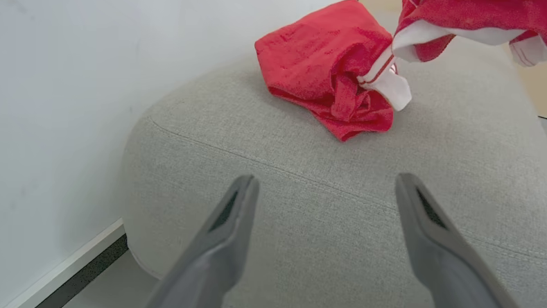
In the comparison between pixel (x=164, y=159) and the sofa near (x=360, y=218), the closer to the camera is the sofa near (x=360, y=218).
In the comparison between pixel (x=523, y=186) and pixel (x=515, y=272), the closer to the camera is pixel (x=515, y=272).
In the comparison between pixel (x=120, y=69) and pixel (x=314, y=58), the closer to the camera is pixel (x=314, y=58).
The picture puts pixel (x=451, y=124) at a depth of 39.5cm.
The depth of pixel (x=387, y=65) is 37.5cm.
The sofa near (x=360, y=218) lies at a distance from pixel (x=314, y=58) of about 18.4cm.
